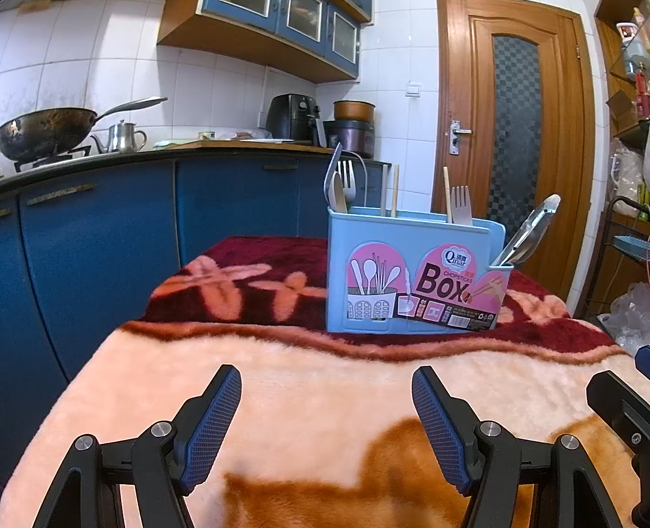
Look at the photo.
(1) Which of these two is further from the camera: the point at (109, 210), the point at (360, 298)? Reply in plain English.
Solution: It's the point at (109, 210).
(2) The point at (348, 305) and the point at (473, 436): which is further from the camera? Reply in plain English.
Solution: The point at (348, 305) is more distant.
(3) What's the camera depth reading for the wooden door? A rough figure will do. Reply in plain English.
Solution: It's 112 cm away.
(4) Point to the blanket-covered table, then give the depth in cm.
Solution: (288, 394), 18 cm
